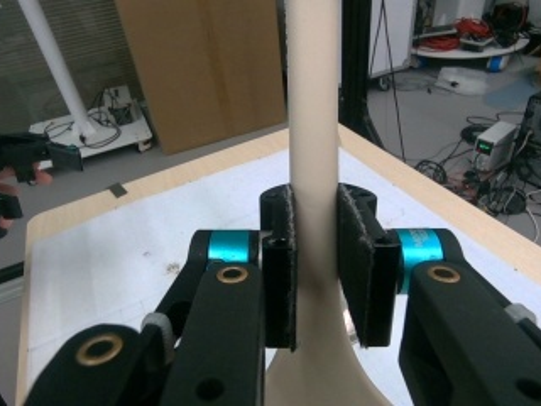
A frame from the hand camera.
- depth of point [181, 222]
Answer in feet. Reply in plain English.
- Depth: 1.8 feet.
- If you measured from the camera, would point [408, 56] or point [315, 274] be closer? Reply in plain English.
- Pretty sure it's point [315, 274].
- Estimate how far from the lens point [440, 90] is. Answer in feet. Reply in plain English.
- About 7.6 feet.
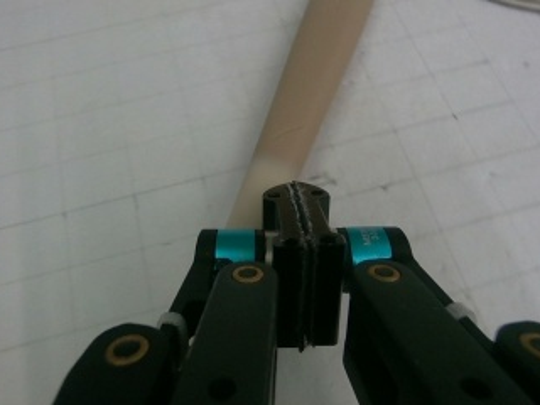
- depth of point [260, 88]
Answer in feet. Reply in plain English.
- Depth: 0.5 feet.
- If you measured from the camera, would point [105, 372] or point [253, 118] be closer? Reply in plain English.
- Pretty sure it's point [105, 372].
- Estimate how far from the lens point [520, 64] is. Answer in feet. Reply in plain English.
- About 0.5 feet.
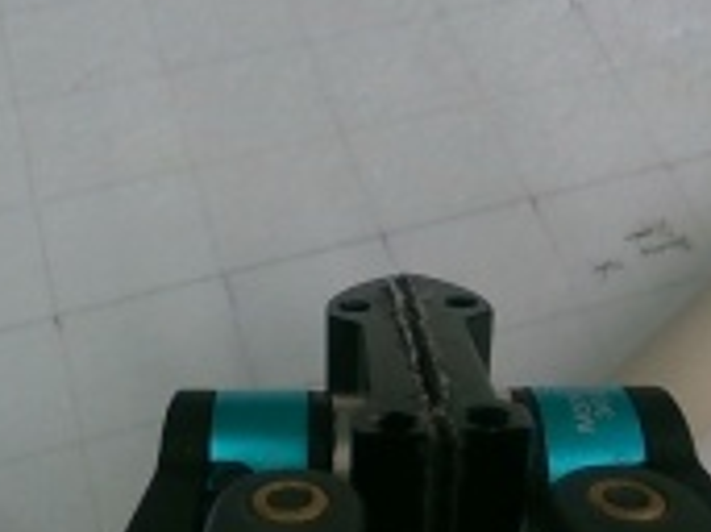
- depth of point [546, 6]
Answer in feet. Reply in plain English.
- Depth: 0.5 feet.
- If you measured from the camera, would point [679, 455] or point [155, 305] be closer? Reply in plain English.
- Pretty sure it's point [679, 455].
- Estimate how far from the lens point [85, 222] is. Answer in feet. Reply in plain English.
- About 0.4 feet.
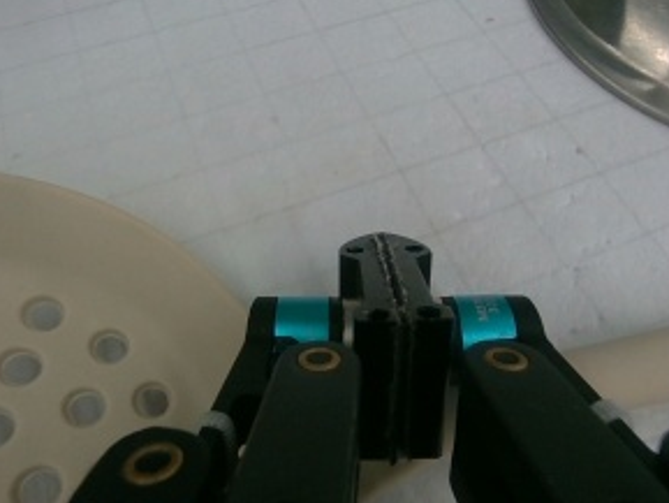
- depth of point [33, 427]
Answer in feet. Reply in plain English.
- Depth: 0.3 feet.
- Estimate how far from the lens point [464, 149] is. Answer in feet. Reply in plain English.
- About 0.4 feet.
